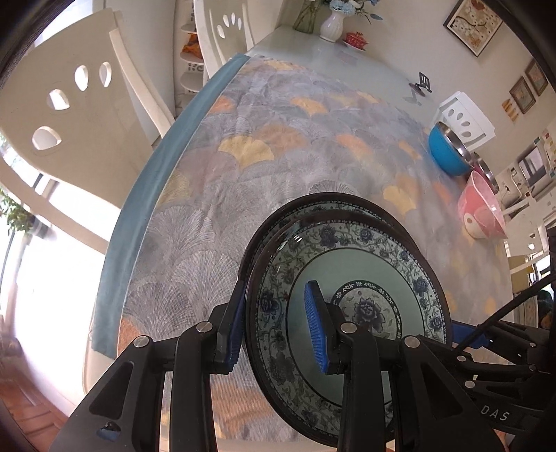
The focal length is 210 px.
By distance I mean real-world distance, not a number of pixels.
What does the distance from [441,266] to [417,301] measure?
11.2cm

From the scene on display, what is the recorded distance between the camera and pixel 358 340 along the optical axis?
0.223 ft

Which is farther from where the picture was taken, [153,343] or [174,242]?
[174,242]

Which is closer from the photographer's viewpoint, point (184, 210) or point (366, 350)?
point (366, 350)

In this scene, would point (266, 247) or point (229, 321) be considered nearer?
point (229, 321)

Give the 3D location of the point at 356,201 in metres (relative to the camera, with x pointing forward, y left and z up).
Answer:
(0.176, -0.071, 0.026)

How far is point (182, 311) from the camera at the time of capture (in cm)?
13.2

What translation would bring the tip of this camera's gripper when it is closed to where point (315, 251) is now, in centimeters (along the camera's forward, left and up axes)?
(1.8, -2.8, 2.1)

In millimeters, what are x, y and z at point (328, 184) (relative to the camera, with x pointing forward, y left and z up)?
(211, -54, 49)

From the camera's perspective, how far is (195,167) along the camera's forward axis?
0.182 meters

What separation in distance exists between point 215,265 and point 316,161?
0.496 ft

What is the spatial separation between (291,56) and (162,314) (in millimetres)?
564

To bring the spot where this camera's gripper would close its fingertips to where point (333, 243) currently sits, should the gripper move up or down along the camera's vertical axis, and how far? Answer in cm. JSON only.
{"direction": "up", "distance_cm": 2.6}

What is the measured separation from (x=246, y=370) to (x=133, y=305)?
0.305 ft

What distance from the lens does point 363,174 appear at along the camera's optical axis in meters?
0.233

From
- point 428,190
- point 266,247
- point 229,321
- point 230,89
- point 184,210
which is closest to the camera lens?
point 229,321

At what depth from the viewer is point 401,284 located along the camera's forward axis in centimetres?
15.2

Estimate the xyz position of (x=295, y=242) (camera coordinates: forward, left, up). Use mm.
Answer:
(145, -14, -8)

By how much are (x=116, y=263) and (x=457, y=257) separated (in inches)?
15.85

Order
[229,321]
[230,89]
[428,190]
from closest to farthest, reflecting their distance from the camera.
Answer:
[229,321] → [230,89] → [428,190]

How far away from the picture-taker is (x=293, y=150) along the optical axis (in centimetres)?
22.0

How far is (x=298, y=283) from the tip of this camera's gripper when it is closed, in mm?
17

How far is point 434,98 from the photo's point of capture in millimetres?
730

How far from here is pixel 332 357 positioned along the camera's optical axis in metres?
0.066

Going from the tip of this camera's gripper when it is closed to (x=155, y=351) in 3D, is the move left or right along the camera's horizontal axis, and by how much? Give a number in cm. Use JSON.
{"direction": "left", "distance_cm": 4.7}

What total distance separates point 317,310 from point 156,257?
121mm

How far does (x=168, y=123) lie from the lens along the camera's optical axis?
0.426 m
